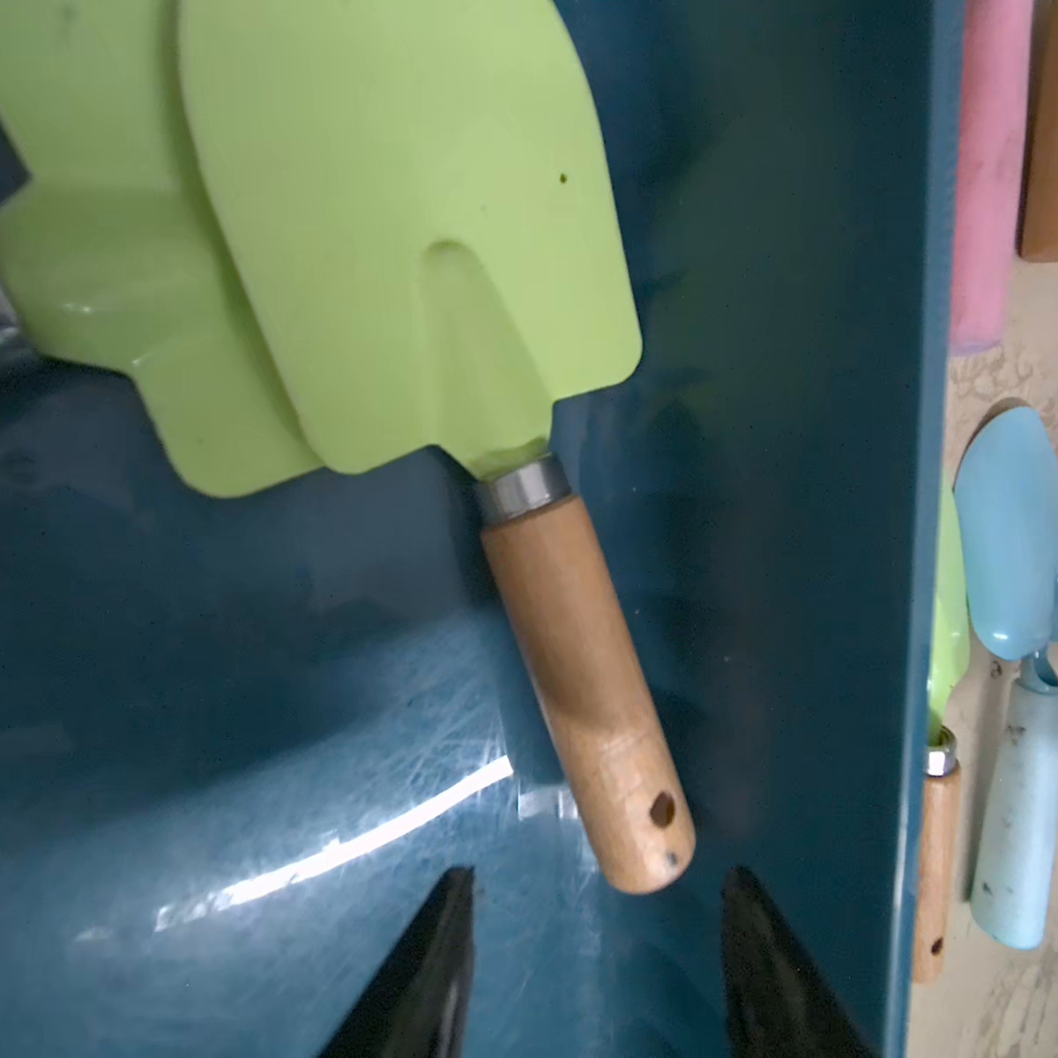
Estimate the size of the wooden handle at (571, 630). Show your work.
True size ≈ 8.9 cm
Edge pixels: (515, 470), (661, 888)
Apparent size = sqrt((661 - 515)^2 + (888 - 470)^2) = 443 px
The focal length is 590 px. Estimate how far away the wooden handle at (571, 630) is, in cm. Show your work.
Distance = focal length * true size / apparent size = 590 * 8.9 / 443 = 11.9 cm
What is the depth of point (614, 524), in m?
0.141
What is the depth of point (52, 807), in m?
0.099
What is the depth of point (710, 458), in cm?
12.5
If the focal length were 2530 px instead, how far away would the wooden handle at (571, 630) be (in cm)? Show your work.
Distance = focal length * true size / apparent size = 2530 * 8.9 / 443 = 50.8 cm
